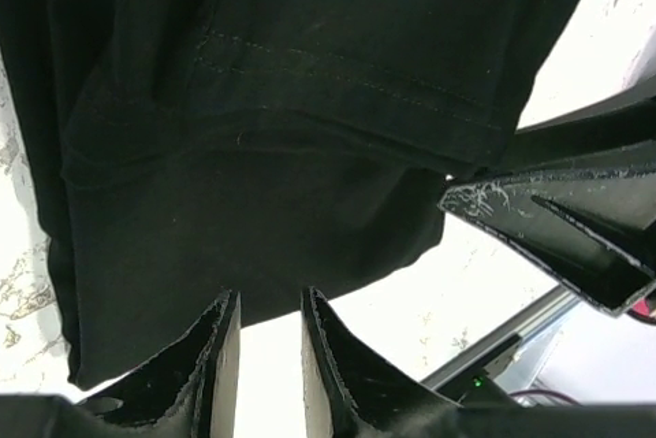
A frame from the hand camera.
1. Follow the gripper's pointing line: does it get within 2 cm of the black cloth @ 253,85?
No
